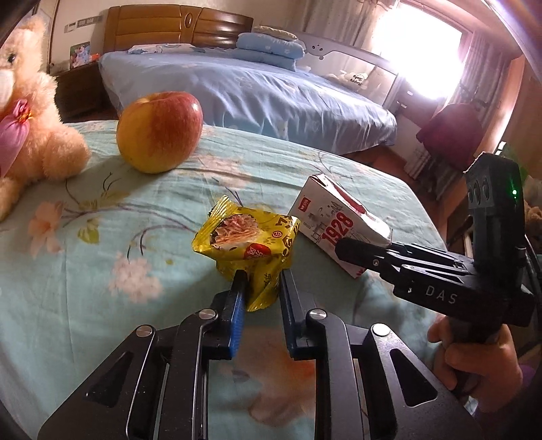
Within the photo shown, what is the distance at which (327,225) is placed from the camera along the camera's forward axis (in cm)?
16.3

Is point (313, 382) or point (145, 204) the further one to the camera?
point (145, 204)

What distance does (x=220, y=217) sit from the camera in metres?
0.118

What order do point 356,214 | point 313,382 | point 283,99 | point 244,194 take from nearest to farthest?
point 313,382 < point 356,214 < point 244,194 < point 283,99

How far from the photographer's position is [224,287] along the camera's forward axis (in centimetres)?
13.5

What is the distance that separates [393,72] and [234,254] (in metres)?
2.003

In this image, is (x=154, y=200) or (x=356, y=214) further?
(x=154, y=200)

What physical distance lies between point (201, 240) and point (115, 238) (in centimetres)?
8.6

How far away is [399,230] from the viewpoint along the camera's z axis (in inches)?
9.27

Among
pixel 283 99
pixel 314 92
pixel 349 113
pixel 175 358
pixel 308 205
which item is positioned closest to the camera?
pixel 175 358

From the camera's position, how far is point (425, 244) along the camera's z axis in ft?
0.764

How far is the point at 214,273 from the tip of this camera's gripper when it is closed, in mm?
34

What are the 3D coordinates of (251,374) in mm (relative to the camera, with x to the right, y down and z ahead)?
(-5, 90, 100)

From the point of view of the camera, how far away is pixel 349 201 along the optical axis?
0.154m

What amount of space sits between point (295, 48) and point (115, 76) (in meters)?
1.277

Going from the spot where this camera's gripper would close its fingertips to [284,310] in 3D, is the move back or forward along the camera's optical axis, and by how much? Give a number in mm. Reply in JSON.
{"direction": "back", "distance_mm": 45}

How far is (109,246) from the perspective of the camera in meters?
0.128

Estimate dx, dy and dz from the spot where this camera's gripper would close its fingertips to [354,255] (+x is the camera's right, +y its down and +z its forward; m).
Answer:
(0.070, -0.010, 0.015)

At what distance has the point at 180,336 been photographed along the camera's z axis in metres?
0.062

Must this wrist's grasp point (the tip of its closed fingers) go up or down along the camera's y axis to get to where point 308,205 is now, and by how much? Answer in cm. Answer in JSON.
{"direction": "up", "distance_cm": 4.8}

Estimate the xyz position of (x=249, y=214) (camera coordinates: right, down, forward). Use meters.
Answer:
(-0.007, -0.005, 0.125)

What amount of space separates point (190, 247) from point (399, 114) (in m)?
2.734

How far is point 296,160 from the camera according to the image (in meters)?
0.271

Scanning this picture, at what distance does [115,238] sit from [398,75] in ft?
6.699

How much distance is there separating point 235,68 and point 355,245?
1.495 ft

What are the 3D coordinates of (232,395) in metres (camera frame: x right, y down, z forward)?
(-0.016, 0.099, 0.089)

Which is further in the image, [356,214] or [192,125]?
[192,125]
